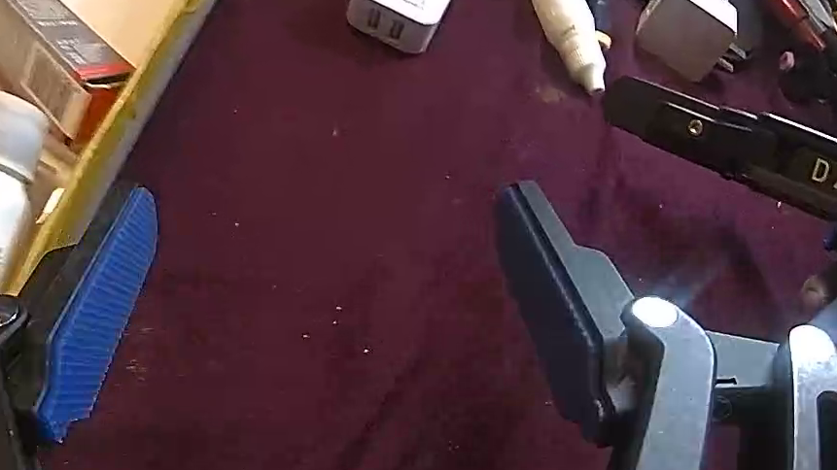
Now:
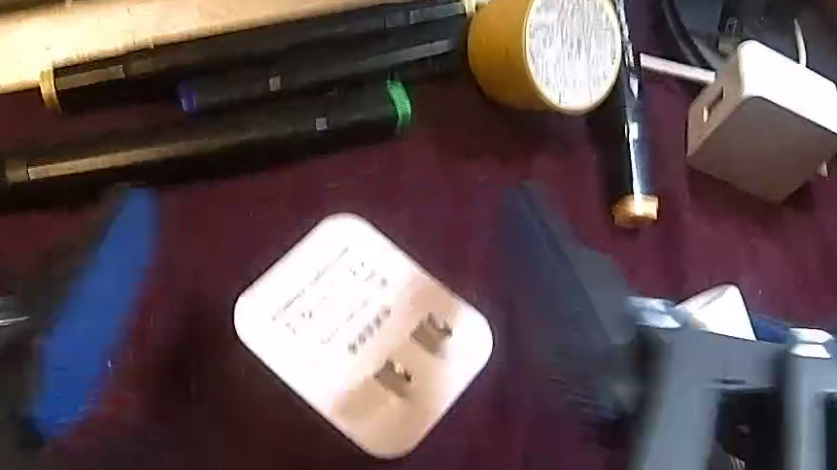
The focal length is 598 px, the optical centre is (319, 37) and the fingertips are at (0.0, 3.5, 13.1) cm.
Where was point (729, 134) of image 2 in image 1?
[658, 19]
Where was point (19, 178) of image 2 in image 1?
out of view
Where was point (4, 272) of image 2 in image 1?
out of view
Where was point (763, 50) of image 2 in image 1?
out of view
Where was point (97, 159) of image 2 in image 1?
out of view
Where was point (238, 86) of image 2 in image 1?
out of view
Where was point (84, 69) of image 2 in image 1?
out of view
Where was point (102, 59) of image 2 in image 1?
out of view
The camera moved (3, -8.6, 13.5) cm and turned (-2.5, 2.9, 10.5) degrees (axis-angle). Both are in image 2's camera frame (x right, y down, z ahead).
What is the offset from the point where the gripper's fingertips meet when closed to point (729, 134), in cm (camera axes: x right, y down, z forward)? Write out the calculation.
Match in image 1: (658, 19)
Lens distortion: too large to triangulate
Depth by eye ≈ 16.0 cm
Right of the camera ≈ 13.4 cm
Down from the camera ≈ 3.2 cm
Offset = (right, down, depth) − fingertips = (13.4, 3.2, 16.0) − (0.0, 3.5, 13.1) = (13.4, -0.3, 2.9) cm
Would the fingertips close on that exact spot? no
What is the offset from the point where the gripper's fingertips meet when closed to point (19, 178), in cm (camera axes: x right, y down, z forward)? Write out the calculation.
Match in image 1: out of view, so can't triangulate
Depth by eye ≈ 14.3 cm
Right of the camera ≈ -8.1 cm
Down from the camera ≈ 3.8 cm
Offset = (right, down, depth) − fingertips = (-8.1, 3.8, 14.3) − (0.0, 3.5, 13.1) = (-8.1, 0.3, 1.2) cm
Would the fingertips close on that exact spot? no
